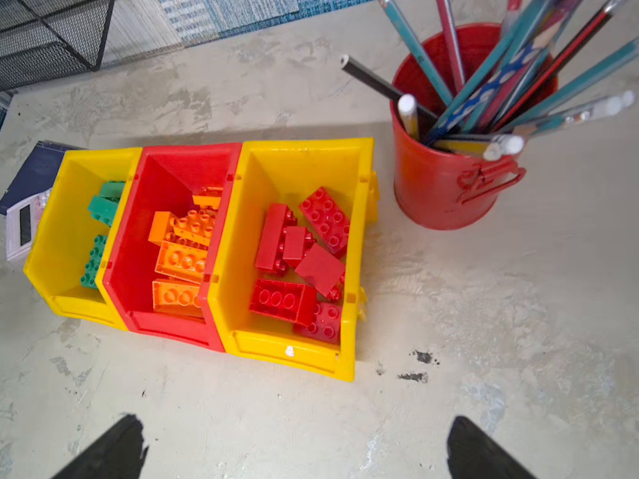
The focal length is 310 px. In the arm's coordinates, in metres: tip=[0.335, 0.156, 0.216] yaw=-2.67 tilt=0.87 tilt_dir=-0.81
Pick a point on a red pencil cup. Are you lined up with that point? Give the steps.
Red pencil cup: pixel (449, 186)
Where the gripper would land, going straight down: (366, 405)
Offset right in the image ~ 0.079 m
Offset up in the image ~ 0.138 m
Image right, in the arm's axes = (cos(yaw), sin(yaw)) = (cos(-2.67), sin(-2.67)) = (-0.891, -0.454)
Image up, in the arm's axes = (-sin(yaw), cos(yaw)) = (0.454, -0.891)
Move = offset right * image right + offset up * image up = 0.079 * (-0.891, -0.454) + 0.138 * (0.454, -0.891) = (-0.008, -0.159) m
Goal = tip + move = (0.335, 0.156) + (-0.008, -0.159) = (0.327, -0.003) m
Length of the move = sqrt((-0.008)**2 + (-0.159)**2) = 0.159 m
Lined up (within 0.02 m)? 0.159 >= 0.02, so no
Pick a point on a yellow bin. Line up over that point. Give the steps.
Yellow bin: pixel (283, 171)
Where the gripper would land, going straight down: (366, 405)
Offset right in the image ~ -0.054 m
Offset up in the image ~ 0.197 m
Image right, in the arm's axes = (cos(yaw), sin(yaw)) = (cos(-2.67), sin(-2.67)) = (-0.891, -0.454)
Image up, in the arm's axes = (-sin(yaw), cos(yaw)) = (0.454, -0.891)
Move = offset right * image right + offset up * image up = -0.054 * (-0.891, -0.454) + 0.197 * (0.454, -0.891) = (0.138, -0.151) m
Goal = tip + move = (0.335, 0.156) + (0.138, -0.151) = (0.473, 0.005) m
Length of the move = sqrt(0.138**2 + (-0.151)**2) = 0.205 m
Lined up already (within 0.02 m)? 0.205 >= 0.02, so no
